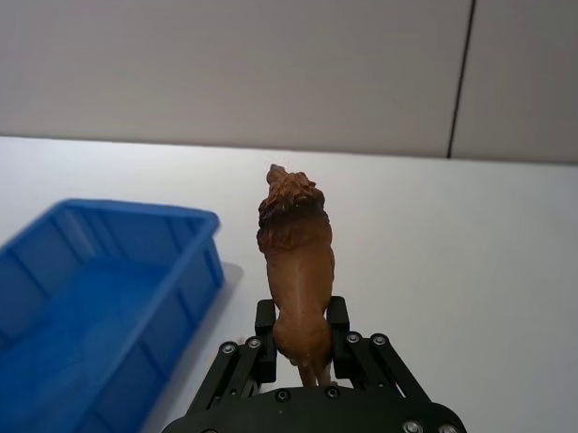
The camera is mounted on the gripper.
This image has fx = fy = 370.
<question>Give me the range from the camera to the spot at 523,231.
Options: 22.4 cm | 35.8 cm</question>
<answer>35.8 cm</answer>
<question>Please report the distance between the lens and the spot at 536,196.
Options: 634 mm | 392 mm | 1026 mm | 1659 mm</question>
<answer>392 mm</answer>
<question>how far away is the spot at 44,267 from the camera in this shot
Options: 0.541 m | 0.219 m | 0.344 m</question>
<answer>0.344 m</answer>
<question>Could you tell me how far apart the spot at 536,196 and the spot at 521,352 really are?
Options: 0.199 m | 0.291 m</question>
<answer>0.199 m</answer>
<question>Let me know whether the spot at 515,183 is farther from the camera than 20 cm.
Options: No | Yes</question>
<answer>Yes</answer>
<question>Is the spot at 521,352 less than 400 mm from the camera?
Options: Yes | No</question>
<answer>Yes</answer>
